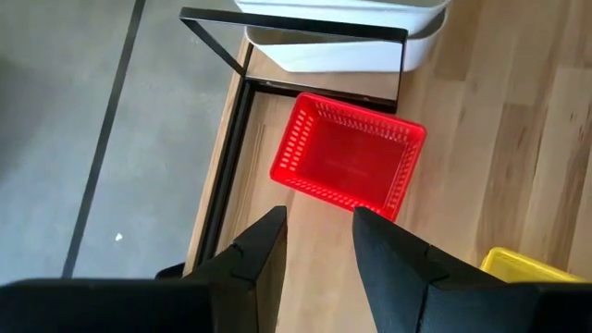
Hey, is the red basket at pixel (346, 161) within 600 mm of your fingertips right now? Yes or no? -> yes
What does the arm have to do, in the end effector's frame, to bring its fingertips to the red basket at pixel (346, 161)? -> In the end effector's own frame, reaching the red basket at pixel (346, 161) takes a move of 52 mm right, 68 mm down and 275 mm forward.
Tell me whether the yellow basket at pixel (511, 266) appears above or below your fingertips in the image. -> The yellow basket at pixel (511, 266) appears below the fingertips in the image.
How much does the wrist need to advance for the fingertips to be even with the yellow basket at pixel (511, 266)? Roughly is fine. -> The yellow basket at pixel (511, 266) is 172 mm ahead.
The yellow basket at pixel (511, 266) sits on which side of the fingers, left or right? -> Looks like right.
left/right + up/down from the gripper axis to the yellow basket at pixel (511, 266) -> The alignment correction needed for the yellow basket at pixel (511, 266) in the end effector's frame is 221 mm right and 155 mm down.
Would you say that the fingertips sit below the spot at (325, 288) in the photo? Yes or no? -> No.
